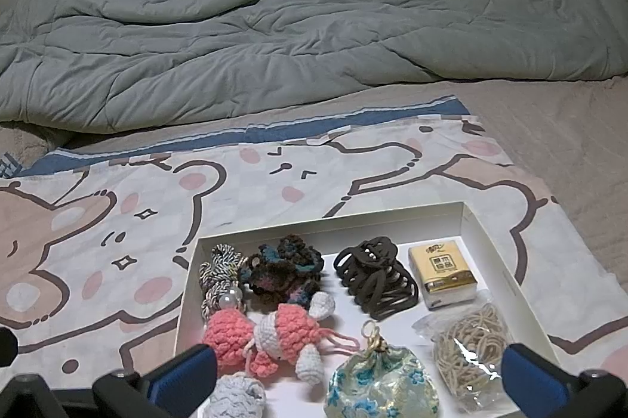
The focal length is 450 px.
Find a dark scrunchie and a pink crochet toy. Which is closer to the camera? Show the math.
Dark scrunchie: pixel (371, 272), depth ~ 43.7 cm
Pink crochet toy: pixel (288, 334), depth ~ 36.9 cm
Comparison: 36.9 < 43.7
Closer: pink crochet toy
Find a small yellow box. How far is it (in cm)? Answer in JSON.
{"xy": [444, 275], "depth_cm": 44.4}
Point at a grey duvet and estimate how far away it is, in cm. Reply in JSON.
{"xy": [109, 59], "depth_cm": 81.4}
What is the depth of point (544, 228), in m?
0.52
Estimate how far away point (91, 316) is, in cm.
44.3
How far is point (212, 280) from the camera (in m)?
0.45
